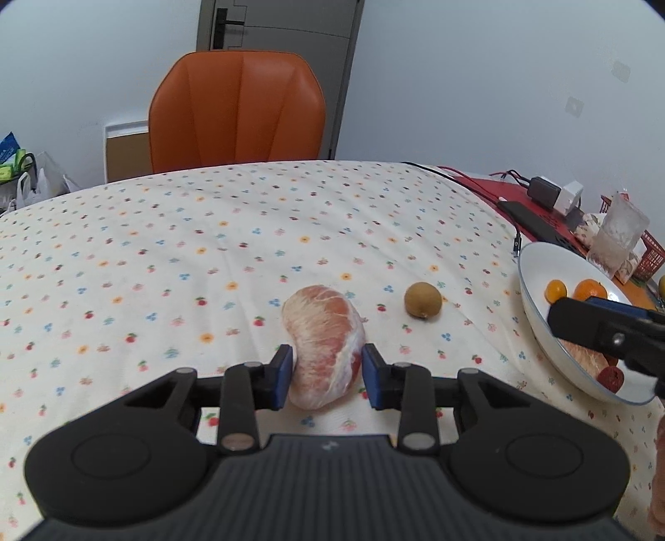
(1) Which is the closer of the two, the surface at (296,413) or the longan located at (422,300)?
Solution: the surface at (296,413)
(2) Which has the larger distance to the camera, the cloth located at (166,258) or the surface at (365,408)?
Solution: the cloth located at (166,258)
(3) What's the camera depth reading for the pomelo segment located at (323,341), in millimetres?
Solution: 147 millimeters
(4) Camera-to-surface at (66,343) range, in millimetres?
Solution: 149 millimeters
(5) please estimate depth for the surface at (245,89)
[millimetres]
Solution: 725 millimeters
